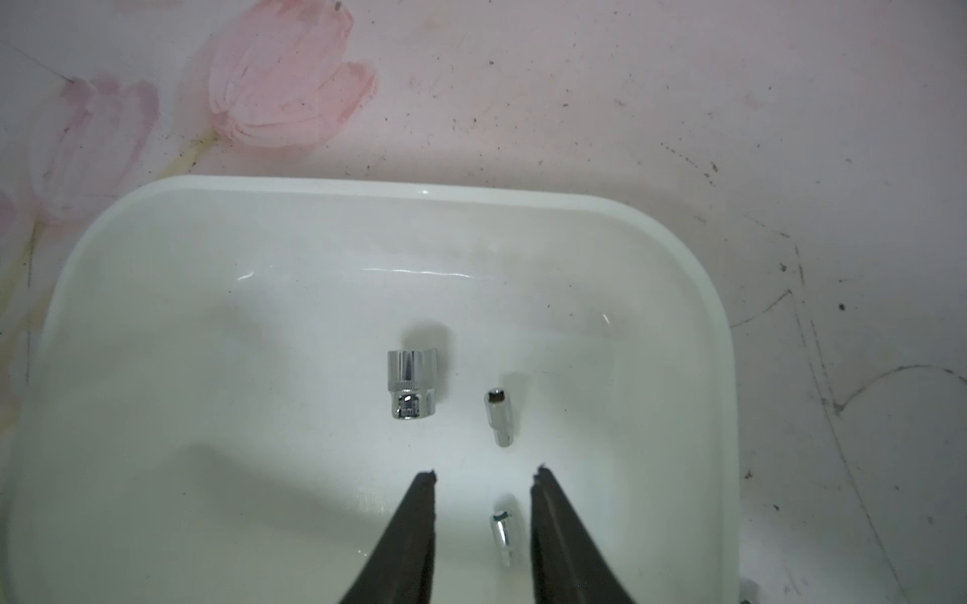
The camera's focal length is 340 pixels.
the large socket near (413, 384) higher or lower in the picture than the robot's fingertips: Higher.
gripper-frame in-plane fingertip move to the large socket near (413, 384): Left 0.035 metres and down 0.026 metres.
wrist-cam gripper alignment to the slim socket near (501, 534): Right 0.010 metres and down 0.074 metres.
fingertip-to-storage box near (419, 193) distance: 0.093 metres.
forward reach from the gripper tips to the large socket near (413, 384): 0.073 metres.
